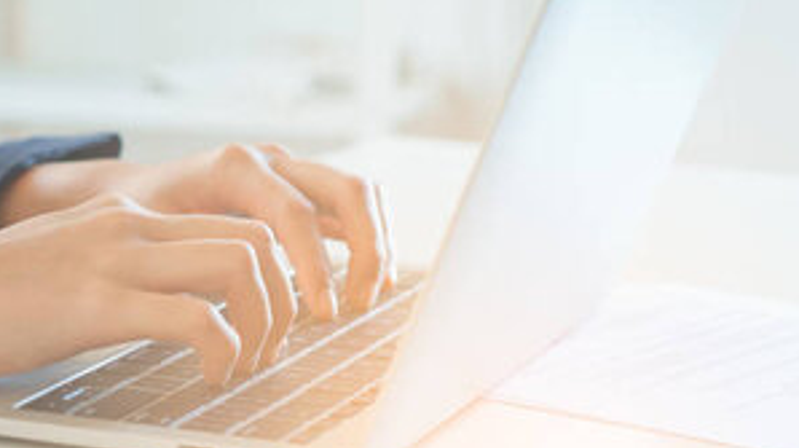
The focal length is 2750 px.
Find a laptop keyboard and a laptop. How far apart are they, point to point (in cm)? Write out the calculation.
Laptop keyboard: pixel (253, 403), depth ≈ 85.2 cm
Laptop: pixel (502, 224), depth ≈ 80.3 cm
Difference in the image plane ≈ 9.0 cm
Depth difference = 85.2 - 80.3 = 4.9 cm
Total distance = sqrt(difference in the image plane^2 + depth difference^2) = sqrt(9.0^2 + 4.9^2) = 10.2 cm
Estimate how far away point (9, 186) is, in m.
1.126
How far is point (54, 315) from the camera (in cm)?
87.3
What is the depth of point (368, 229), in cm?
96.1
